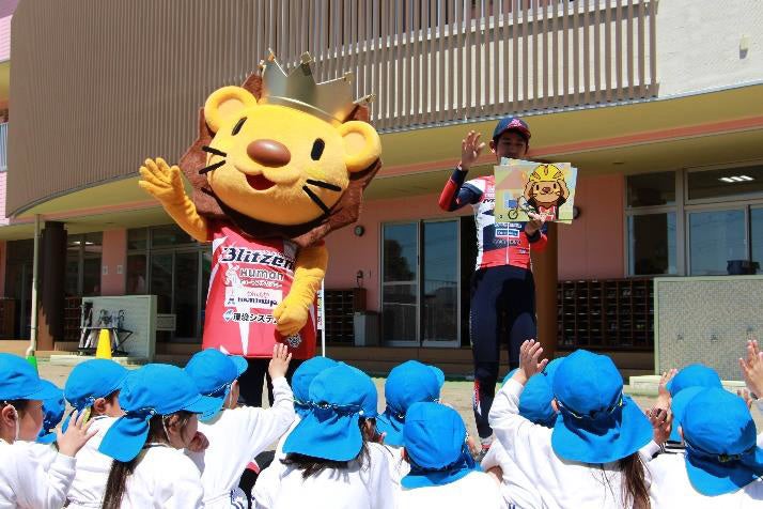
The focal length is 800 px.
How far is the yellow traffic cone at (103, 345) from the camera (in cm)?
990.6
